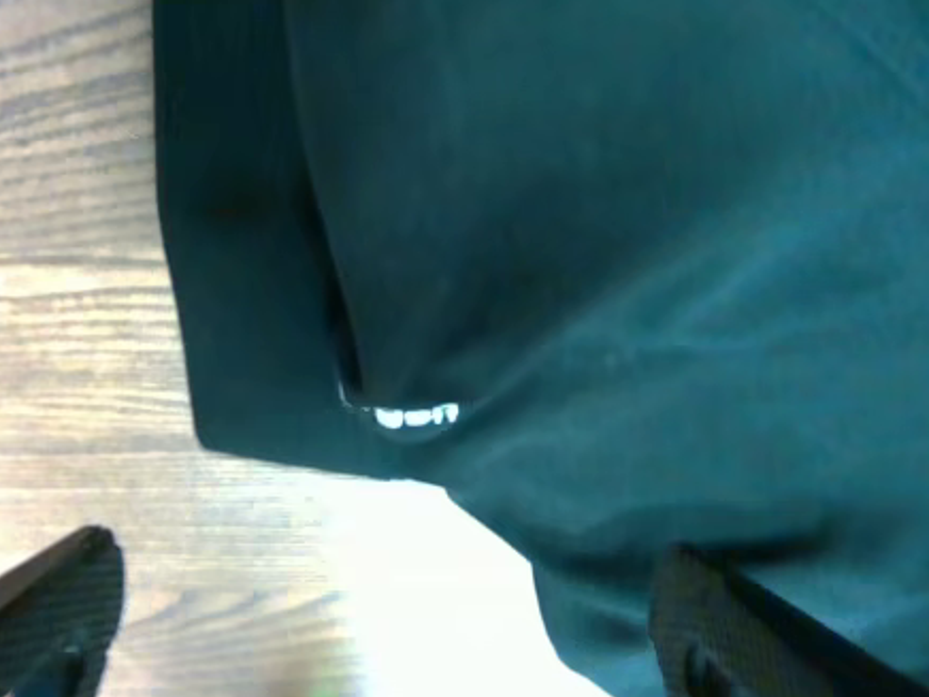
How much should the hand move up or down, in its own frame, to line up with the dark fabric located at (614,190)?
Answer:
up by 0.026 meters
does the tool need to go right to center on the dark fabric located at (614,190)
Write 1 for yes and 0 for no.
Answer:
1
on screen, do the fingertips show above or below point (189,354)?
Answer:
below
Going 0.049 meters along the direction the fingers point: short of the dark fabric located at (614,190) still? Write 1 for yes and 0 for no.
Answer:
1
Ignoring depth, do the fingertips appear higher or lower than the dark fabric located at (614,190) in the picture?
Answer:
lower
